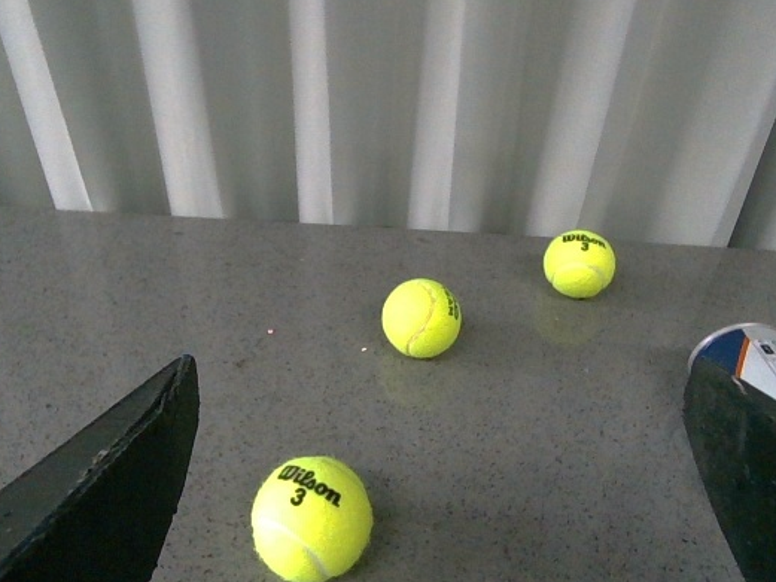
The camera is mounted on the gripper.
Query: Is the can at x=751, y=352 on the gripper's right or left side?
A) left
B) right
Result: B)
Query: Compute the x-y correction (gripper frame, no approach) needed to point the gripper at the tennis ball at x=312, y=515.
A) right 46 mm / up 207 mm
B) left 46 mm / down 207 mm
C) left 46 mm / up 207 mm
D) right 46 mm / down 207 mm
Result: B)
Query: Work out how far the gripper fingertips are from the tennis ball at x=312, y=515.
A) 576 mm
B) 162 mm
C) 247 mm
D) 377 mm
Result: C)
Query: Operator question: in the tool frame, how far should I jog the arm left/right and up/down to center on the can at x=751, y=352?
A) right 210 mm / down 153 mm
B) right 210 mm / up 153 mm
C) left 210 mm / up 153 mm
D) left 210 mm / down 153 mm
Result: A)
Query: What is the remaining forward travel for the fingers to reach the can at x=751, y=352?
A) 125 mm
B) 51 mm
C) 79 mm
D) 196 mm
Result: D)
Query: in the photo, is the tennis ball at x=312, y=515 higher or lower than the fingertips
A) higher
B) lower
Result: B)
